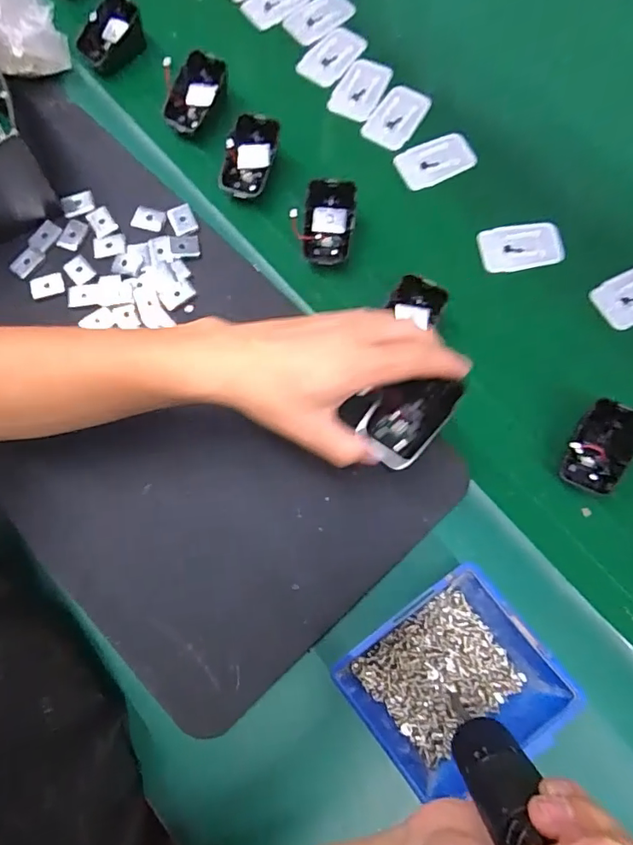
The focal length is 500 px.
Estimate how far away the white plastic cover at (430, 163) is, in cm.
48.4
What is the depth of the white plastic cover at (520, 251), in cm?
45.8
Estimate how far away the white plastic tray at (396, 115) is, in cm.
49.6
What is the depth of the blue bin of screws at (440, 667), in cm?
34.8
